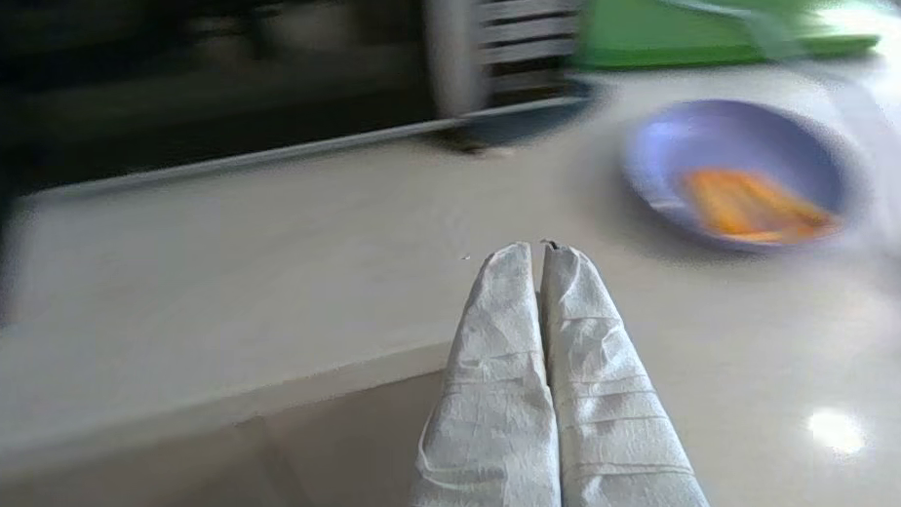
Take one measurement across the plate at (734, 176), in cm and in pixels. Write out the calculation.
Real size: about 19.5 cm
Edge pixels: (626, 176), (847, 176)
Apparent size = 847 - 626 = 221 px
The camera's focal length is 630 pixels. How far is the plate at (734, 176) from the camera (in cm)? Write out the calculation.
Distance from the camera = focal length * real size / apparent size = 630 * 19.5 / 221 = 55.6 cm
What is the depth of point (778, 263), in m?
0.521
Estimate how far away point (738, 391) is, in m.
0.448
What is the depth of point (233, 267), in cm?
50.5
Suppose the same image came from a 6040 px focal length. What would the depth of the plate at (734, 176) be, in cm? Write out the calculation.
Distance from the camera = focal length * real size / apparent size = 6040 * 19.5 / 221 = 532.9 cm
